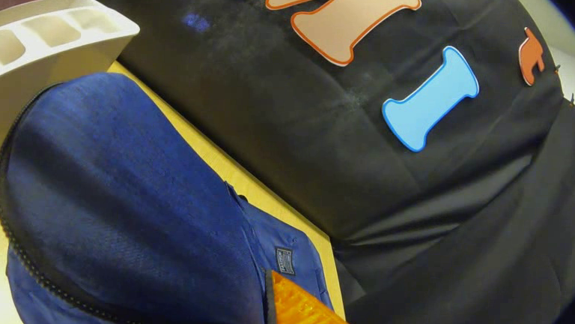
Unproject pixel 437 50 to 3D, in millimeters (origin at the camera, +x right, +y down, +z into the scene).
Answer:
(333, -274, 394)

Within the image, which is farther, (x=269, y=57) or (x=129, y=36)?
(x=269, y=57)

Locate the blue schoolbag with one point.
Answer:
(133, 210)

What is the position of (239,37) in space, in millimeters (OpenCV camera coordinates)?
(-86, -279, 412)

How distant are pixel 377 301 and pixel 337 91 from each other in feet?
2.570

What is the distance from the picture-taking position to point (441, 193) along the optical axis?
56.9 centimetres

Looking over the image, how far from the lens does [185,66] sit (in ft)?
1.467

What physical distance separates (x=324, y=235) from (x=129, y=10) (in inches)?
33.45

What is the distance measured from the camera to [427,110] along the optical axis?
0.463 metres

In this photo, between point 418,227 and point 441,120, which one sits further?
point 418,227

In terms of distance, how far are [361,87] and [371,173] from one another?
22.5cm

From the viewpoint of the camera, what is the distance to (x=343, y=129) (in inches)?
19.47

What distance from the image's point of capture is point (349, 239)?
65.4 centimetres

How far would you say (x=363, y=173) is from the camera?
542 mm

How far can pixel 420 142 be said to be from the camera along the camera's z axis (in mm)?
499

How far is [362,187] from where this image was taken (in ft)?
1.844

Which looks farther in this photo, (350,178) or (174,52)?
(350,178)

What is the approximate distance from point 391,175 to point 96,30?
2.108ft
